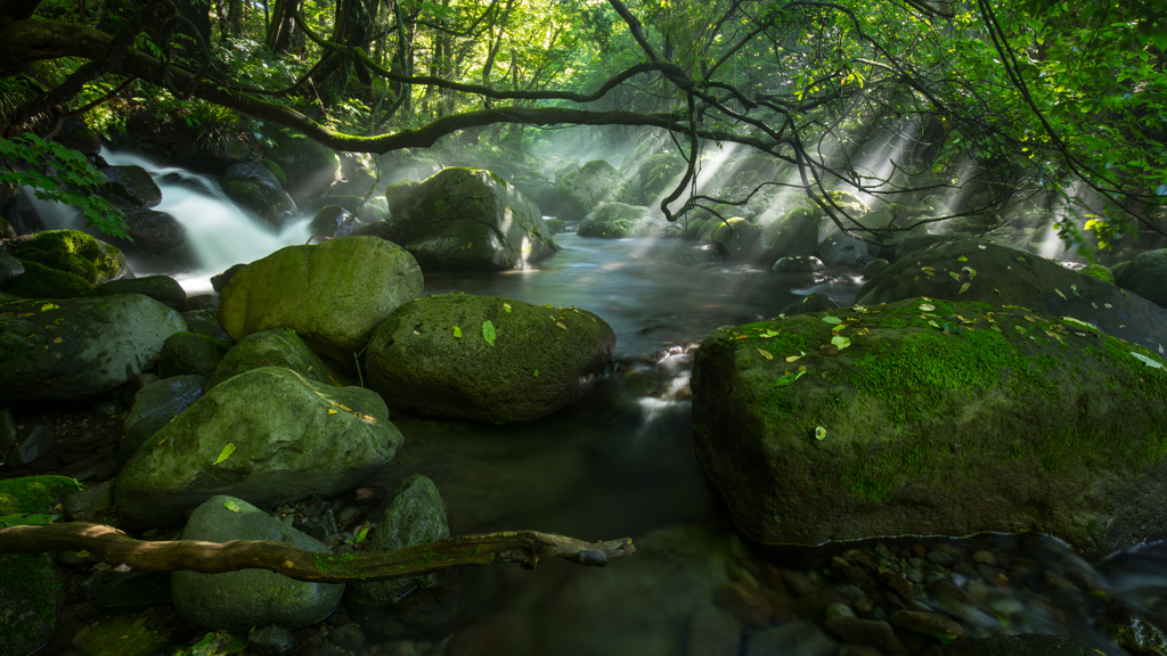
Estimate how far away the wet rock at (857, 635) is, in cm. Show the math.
Edge pixels: (824, 624), (897, 639)
Physical size ≈ 39.3 cm
Apparent size = √((897 - 824)² + (639 - 624)²) = 75 px
Focal length ≈ 460 px
Distance from the camera = focal length · physical size / apparent size = 460 · 39.3 / 75 = 241.0 cm
